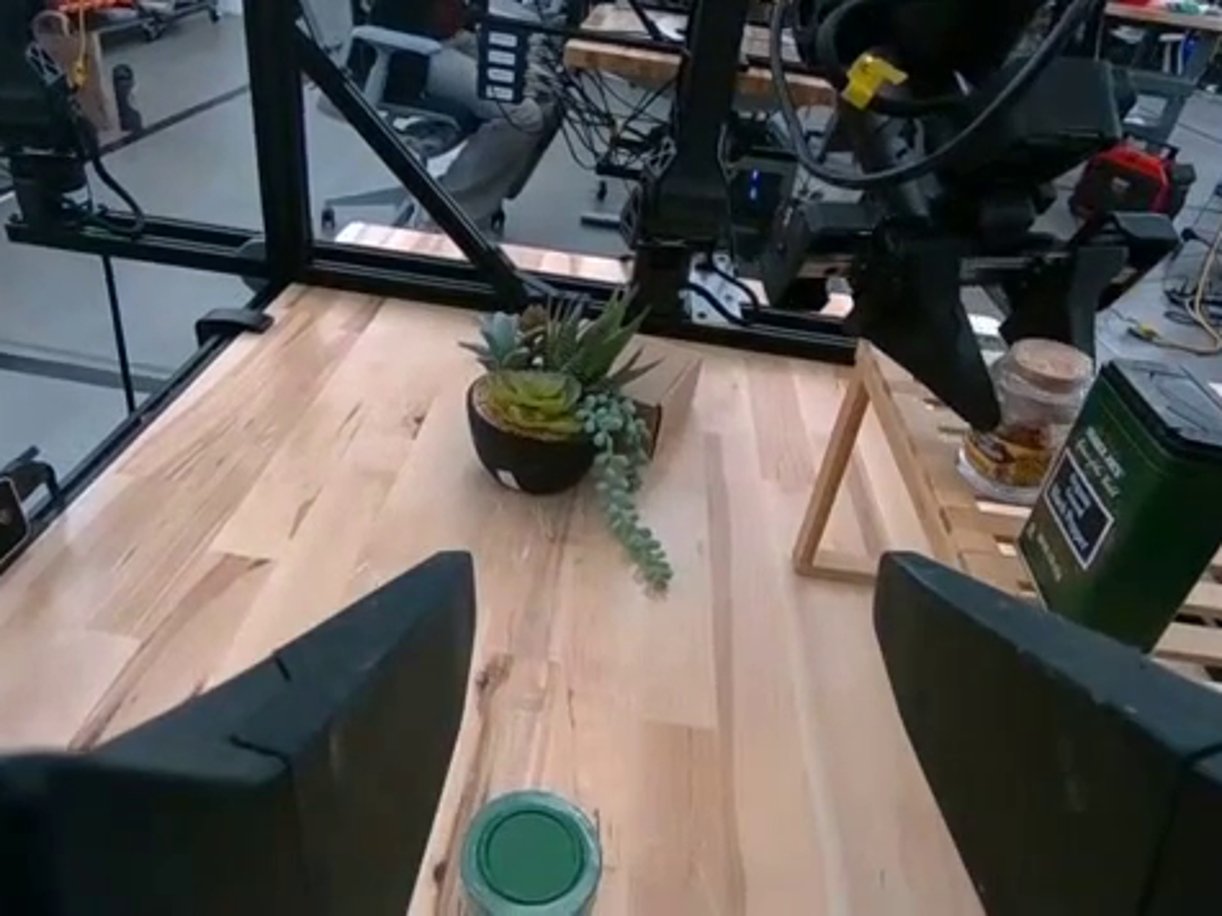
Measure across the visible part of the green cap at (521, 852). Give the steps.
Actual size ≈ 4.1 cm
Opposite edges: (464, 852), (598, 852)
Apparent size = 598 - 464 = 134 px
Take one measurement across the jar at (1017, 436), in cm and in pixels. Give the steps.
Actual size ≈ 6.6 cm
Opposite edges: (994, 498), (1053, 341)
Apparent size = √((1053 - 994)² + (498 - 341)²) = 168 px
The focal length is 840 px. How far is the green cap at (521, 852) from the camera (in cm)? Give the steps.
Distance = focal length · actual size / apparent size = 840 · 4.1 / 134 = 25.7 cm
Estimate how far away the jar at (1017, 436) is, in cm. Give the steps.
Distance = focal length · actual size / apparent size = 840 · 6.6 / 168 = 33.0 cm
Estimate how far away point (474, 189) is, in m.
2.244
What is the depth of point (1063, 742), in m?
0.070
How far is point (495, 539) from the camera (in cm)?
53.4
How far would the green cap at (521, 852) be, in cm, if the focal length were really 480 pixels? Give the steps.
Distance = focal length · actual size / apparent size = 480 · 4.1 / 134 = 14.7 cm
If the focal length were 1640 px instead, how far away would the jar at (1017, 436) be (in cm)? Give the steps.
Distance = focal length · actual size / apparent size = 1640 · 6.6 / 168 = 64.4 cm
